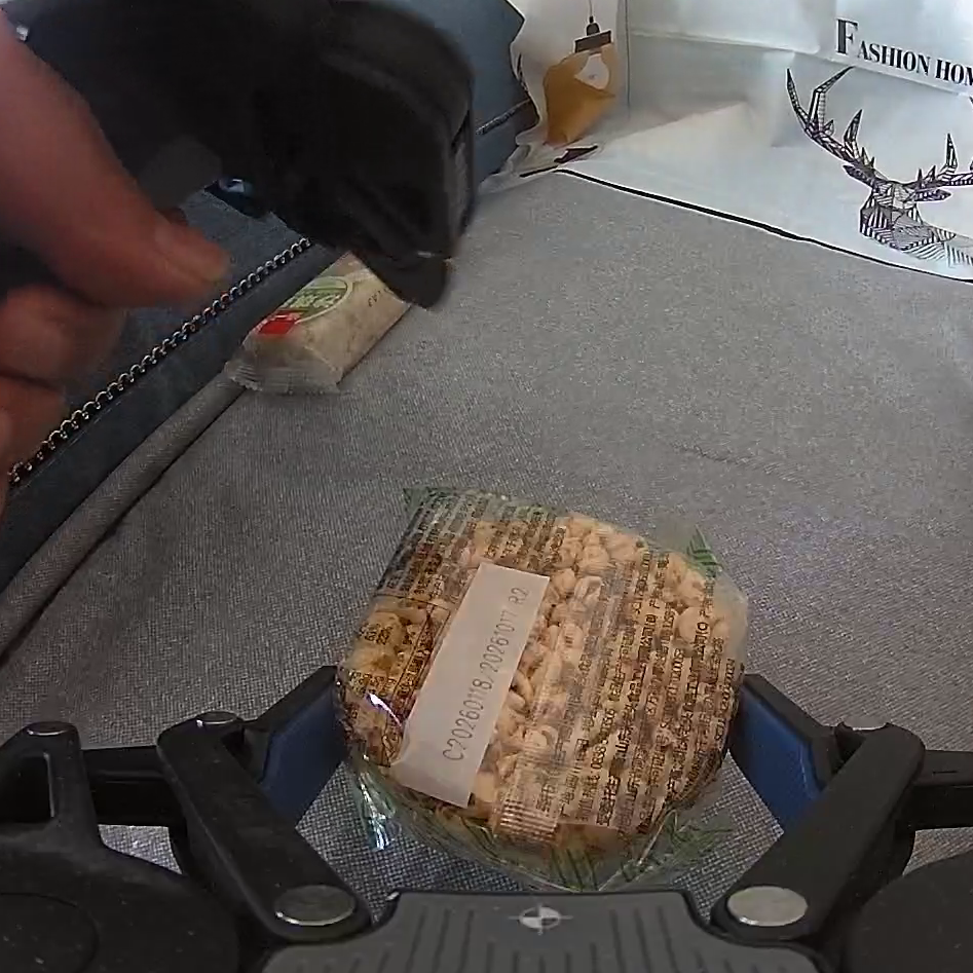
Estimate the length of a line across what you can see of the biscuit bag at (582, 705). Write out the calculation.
Actual span ≈ 6.3 cm
Edges: (363, 626), (721, 756)
Apparent span = √((721 - 363)² + (756 - 626)²) = 381 px
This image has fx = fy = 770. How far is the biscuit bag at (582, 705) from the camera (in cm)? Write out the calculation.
Depth = focal length × actual span / apparent span = 770 × 6.3 / 381 = 12.7 cm
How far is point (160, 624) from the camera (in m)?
0.225
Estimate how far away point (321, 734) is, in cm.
11.5
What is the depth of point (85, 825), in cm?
6.3
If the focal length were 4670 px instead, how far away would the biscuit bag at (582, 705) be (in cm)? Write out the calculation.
Depth = focal length × actual span / apparent span = 4670 × 6.3 / 381 = 77.2 cm
